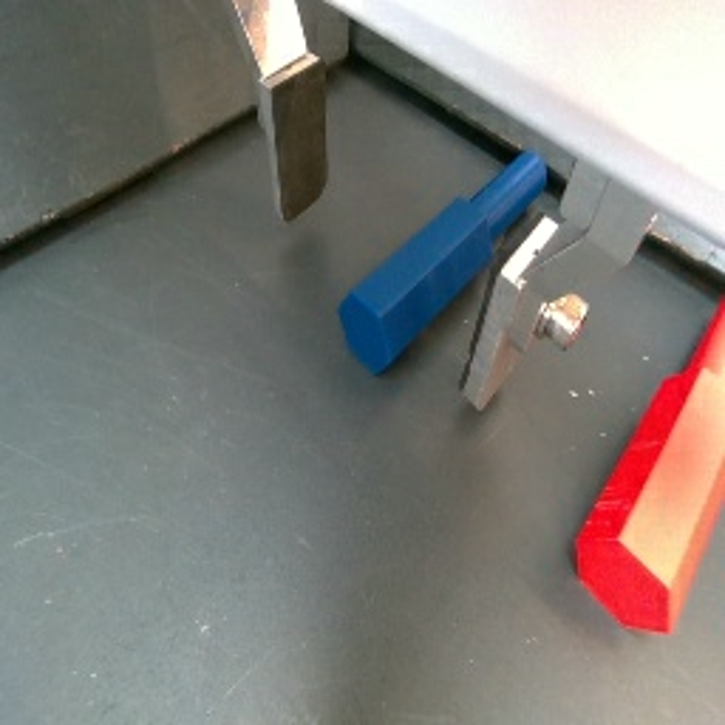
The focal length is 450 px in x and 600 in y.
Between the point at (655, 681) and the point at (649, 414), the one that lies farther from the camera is the point at (649, 414).
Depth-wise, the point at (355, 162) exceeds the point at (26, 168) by 4.1 centimeters.
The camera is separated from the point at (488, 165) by 20.3 centimeters.
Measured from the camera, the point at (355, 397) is 13.7 centimeters away.
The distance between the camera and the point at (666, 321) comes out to 15.9 centimeters.
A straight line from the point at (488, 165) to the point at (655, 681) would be 16.0 centimeters long.
